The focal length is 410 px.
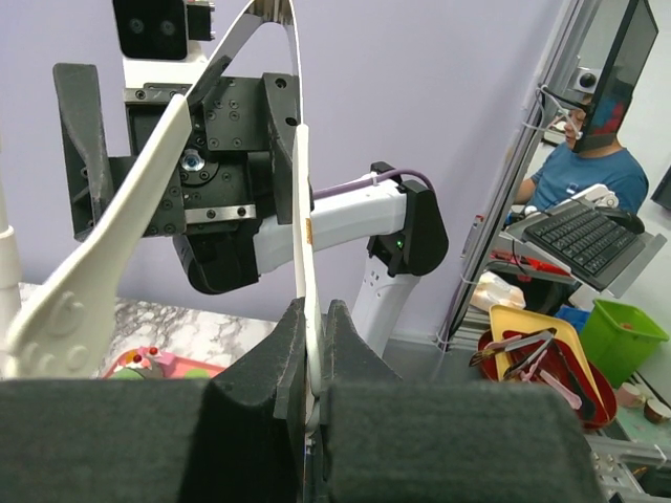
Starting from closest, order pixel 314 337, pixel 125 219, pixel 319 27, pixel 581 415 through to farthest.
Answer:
1. pixel 314 337
2. pixel 125 219
3. pixel 319 27
4. pixel 581 415

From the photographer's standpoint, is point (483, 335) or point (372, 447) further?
point (483, 335)

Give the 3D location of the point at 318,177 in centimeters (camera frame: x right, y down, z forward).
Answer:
(-4.0, -15.2, 79.3)

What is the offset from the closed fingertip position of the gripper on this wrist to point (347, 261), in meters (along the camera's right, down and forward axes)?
(0.025, -0.008, 0.735)

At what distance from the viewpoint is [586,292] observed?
2.506m

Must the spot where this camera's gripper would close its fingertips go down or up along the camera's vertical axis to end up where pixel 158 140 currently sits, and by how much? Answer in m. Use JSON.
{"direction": "up", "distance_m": 0.062}

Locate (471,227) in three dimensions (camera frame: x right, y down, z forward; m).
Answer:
(0.274, -0.060, 0.852)

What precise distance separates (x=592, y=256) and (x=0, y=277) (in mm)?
818

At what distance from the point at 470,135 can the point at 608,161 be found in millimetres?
1041

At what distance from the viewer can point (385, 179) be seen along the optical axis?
473 mm

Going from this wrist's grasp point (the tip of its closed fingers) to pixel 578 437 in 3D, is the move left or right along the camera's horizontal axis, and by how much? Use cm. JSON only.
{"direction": "right", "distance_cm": 2.5}

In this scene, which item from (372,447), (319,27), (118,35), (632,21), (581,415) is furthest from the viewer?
(581,415)

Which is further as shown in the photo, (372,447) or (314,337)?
(314,337)

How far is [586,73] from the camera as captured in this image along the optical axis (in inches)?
26.38

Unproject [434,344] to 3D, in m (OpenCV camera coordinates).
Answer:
(0.224, 0.205, 0.961)

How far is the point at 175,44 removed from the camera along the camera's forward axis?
0.844 feet

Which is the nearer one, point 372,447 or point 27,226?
point 372,447

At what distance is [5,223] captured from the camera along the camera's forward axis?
433mm

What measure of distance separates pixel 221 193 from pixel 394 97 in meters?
0.533

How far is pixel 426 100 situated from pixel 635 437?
2.032 meters

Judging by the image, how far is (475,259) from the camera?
0.857 meters

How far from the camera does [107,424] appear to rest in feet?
0.104

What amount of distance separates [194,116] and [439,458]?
28.1cm

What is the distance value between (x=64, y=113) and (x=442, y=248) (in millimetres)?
397

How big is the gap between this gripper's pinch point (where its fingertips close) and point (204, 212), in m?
0.150

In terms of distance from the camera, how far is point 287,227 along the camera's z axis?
39.6 cm

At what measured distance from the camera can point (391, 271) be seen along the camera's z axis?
50.8 centimetres
